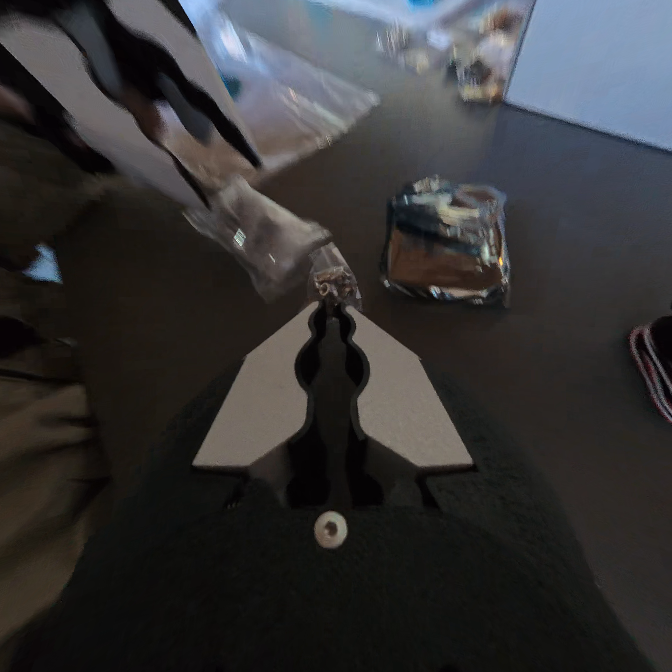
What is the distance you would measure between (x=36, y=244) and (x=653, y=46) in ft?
1.59

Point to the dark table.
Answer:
(560,392)

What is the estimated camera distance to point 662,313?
0.490ft

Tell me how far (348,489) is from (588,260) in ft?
0.63

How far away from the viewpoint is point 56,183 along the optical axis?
254 mm

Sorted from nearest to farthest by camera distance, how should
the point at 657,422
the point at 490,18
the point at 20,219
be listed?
the point at 657,422 < the point at 20,219 < the point at 490,18

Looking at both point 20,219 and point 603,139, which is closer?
point 603,139

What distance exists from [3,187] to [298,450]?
34.0 centimetres

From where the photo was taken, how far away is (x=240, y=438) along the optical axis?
2.76 inches

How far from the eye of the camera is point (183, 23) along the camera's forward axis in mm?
148

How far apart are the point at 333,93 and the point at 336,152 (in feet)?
0.30

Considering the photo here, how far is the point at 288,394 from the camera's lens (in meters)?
0.08

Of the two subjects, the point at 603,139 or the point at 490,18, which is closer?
the point at 603,139

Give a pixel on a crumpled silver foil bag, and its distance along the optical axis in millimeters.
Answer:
[447, 251], 164 millimeters

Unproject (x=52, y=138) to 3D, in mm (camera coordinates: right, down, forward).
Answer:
(-165, -115, 164)

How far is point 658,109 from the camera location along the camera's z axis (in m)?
0.18

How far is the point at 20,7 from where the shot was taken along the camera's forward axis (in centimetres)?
12.7

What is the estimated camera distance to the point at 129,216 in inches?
10.68

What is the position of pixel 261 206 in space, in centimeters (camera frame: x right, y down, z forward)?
(-5.5, -9.5, 20.8)
